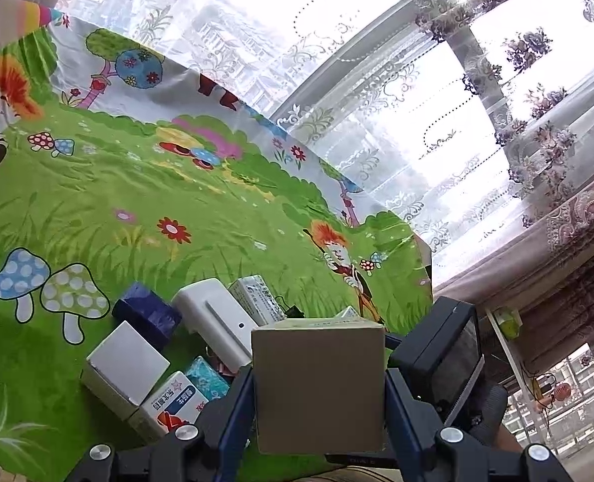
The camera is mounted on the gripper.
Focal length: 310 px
depth order point 261,449 vs point 226,38 - farther	Point 226,38.
point 330,412 depth (from camera)	9.8 cm.
point 216,67 z-depth	54.7 cm.
point 500,357 z-depth	138.9 cm.
point 73,234 depth value	22.0 cm.
camera range to point 510,284	103.0 cm.
